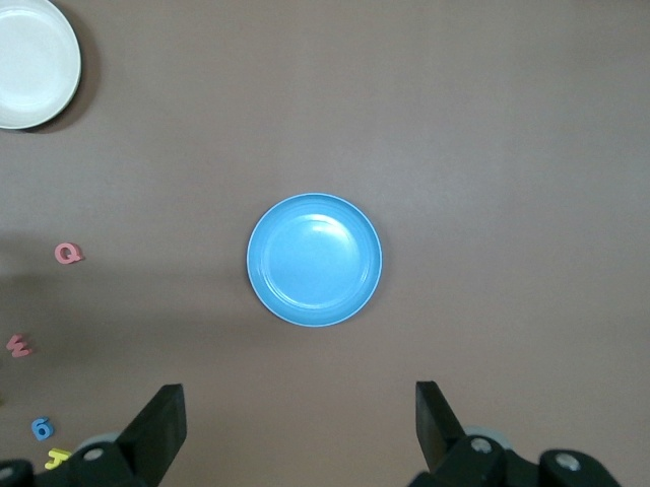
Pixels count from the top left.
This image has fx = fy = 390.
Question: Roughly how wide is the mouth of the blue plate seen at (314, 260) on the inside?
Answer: Around 183 millimetres.

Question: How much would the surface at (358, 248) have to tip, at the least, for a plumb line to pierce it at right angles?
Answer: Around 11 deg.

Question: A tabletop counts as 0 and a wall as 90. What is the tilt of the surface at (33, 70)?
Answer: Around 0 deg.

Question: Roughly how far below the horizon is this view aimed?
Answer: Around 87 deg.

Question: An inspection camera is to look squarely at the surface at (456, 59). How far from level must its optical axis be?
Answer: Around 90 deg.

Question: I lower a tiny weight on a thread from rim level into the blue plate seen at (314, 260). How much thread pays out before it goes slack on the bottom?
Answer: Around 14 millimetres.

